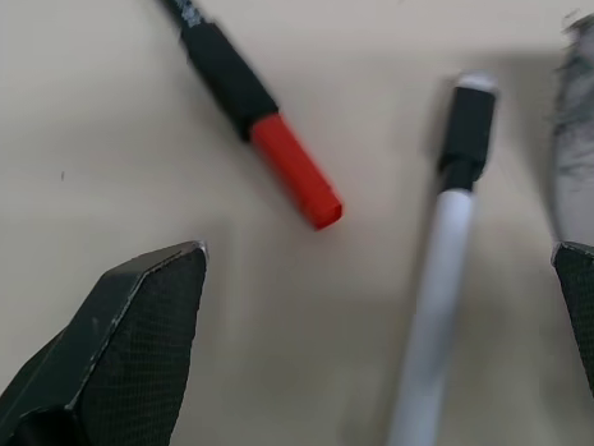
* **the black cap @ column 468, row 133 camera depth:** 12.7 cm
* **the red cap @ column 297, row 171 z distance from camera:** 12.4 cm
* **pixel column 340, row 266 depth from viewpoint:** 11.9 cm
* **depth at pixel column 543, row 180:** 12.4 cm
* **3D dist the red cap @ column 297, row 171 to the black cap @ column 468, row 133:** 4.5 cm
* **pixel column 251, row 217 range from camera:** 12.7 cm
